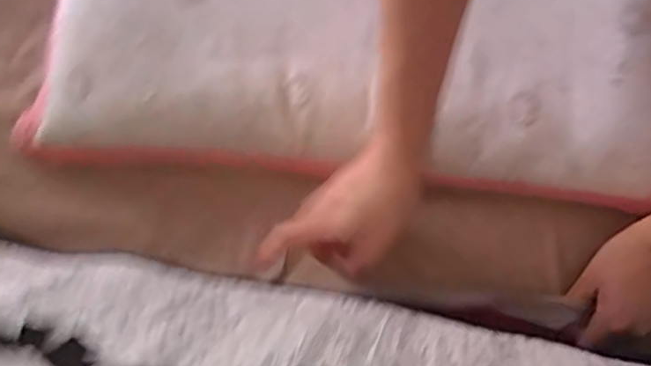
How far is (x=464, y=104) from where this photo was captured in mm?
545

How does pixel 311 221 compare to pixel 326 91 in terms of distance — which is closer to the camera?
pixel 311 221

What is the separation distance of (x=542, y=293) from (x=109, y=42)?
44.6 cm

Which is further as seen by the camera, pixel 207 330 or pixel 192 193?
pixel 192 193

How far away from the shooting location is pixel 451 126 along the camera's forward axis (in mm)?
542

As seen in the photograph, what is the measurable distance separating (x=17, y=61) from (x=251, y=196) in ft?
0.961

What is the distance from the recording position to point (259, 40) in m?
0.587

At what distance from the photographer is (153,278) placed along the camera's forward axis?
47.9 centimetres

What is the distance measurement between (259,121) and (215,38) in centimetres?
8.7

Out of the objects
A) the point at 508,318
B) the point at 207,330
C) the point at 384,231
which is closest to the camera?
the point at 207,330

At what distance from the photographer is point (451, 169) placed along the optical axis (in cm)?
54.6

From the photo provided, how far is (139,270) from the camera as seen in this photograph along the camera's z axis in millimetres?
487

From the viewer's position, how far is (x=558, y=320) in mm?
548

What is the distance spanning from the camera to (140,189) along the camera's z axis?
613 mm

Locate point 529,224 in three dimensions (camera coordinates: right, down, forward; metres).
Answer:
(0.184, 0.038, 0.566)

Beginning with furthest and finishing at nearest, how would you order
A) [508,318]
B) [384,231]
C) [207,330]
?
[508,318], [384,231], [207,330]

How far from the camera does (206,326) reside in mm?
426

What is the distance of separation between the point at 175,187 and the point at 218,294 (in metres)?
0.155

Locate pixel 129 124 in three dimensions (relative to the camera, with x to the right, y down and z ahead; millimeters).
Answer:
(-174, -53, 599)

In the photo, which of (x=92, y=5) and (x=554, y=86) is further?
(x=92, y=5)

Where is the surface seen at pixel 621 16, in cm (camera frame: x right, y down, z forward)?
(26.2, -14.8, 54.0)

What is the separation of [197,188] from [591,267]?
358mm

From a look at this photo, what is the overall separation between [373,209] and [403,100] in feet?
0.308
